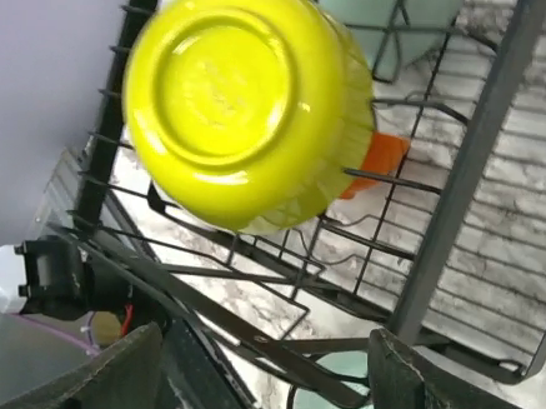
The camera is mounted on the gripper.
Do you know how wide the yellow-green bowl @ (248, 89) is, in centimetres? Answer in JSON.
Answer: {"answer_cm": 10.8}
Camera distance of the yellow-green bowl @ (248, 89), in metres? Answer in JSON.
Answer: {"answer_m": 0.189}
